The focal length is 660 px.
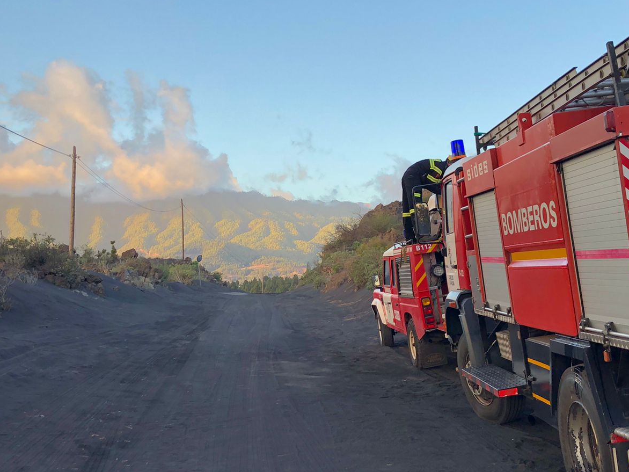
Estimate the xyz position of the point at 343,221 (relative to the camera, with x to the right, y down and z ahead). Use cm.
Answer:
(230, -107, 5266)

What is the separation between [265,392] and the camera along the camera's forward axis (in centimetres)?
1040

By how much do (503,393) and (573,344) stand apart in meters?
1.86

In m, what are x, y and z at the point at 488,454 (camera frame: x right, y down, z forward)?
(1.80, 2.25, 6.61)

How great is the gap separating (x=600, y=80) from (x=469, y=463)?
3.70m

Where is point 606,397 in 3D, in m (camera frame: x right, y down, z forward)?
(2.04, 1.13, 4.52)

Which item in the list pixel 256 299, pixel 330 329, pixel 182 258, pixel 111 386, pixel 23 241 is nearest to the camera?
pixel 111 386

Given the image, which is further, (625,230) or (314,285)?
(314,285)

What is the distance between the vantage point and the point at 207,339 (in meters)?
17.8

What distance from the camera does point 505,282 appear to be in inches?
265

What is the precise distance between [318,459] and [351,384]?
4318 millimetres

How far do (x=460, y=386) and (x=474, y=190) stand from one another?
407cm

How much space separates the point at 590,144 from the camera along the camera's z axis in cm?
440

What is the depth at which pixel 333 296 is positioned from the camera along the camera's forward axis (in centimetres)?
3423

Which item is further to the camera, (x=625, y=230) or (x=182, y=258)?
(x=182, y=258)

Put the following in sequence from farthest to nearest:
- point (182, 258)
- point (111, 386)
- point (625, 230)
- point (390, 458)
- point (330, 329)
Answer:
point (182, 258) → point (330, 329) → point (111, 386) → point (390, 458) → point (625, 230)

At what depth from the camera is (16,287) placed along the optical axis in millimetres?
19235

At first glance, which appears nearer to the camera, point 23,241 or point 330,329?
point 330,329

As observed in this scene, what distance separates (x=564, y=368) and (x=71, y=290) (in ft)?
72.6

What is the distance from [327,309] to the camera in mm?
28457

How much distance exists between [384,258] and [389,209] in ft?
102

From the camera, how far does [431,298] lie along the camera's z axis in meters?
11.2

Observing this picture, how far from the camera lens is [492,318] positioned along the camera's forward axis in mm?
7448
